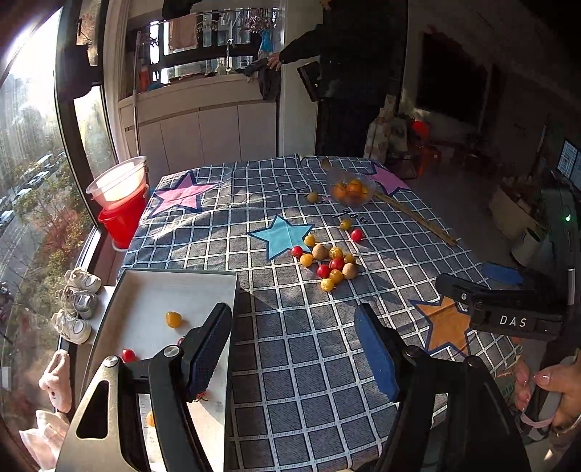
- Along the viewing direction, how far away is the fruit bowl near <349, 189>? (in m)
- 0.494 meters
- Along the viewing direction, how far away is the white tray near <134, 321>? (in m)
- 0.270 meters
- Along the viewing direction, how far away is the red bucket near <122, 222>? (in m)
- 0.942 meters
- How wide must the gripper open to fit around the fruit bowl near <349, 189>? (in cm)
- 11.8 centimeters
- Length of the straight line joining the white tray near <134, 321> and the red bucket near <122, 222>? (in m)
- 0.982 meters
